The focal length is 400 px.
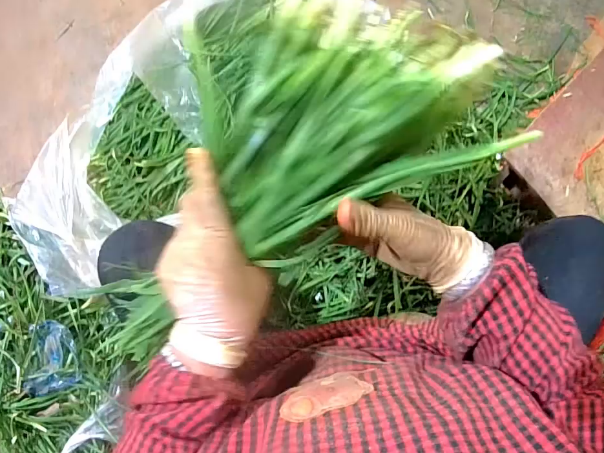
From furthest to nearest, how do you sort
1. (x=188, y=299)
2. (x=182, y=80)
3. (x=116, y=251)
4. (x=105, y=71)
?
(x=182, y=80) → (x=105, y=71) → (x=116, y=251) → (x=188, y=299)

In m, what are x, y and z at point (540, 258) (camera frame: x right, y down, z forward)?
(0.284, 0.028, 0.408)

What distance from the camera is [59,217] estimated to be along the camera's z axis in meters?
0.472

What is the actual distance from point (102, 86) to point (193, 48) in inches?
7.68

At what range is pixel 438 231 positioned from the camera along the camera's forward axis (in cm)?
30.2

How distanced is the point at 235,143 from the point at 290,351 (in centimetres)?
25.1

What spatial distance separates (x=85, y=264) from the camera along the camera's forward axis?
0.578 m

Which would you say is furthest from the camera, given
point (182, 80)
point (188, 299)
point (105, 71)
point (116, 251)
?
point (182, 80)

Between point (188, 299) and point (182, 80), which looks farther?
point (182, 80)

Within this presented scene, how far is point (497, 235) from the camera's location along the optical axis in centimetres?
68.1

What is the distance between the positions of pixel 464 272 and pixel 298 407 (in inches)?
6.74

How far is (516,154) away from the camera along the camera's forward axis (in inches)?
20.20

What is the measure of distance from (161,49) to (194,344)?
530 millimetres

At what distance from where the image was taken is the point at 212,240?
0.966 ft

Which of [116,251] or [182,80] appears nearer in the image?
[116,251]

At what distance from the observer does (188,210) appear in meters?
0.309

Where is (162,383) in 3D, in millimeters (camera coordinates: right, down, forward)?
(-110, 124, 283)

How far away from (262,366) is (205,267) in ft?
0.612

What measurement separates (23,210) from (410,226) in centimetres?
50.1

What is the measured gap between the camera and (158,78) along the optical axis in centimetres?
57.5

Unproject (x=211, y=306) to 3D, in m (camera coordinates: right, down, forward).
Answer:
(-0.070, 0.061, 0.298)

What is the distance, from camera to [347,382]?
0.306 m

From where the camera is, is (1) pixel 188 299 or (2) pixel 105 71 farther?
(2) pixel 105 71
